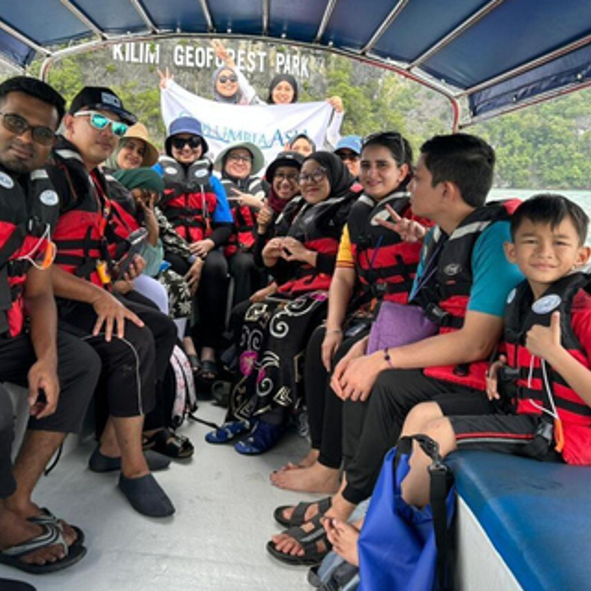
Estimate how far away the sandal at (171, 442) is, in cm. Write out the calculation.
Edges: (144, 434), (193, 453)
Actual size ≈ 24.6 cm
Apparent size = sqrt((193 - 144)^2 + (453 - 434)^2) = 53 px
Focal length ≈ 580 px
Distance from the camera = focal length * actual size / apparent size = 580 * 24.6 / 53 = 269.2 cm
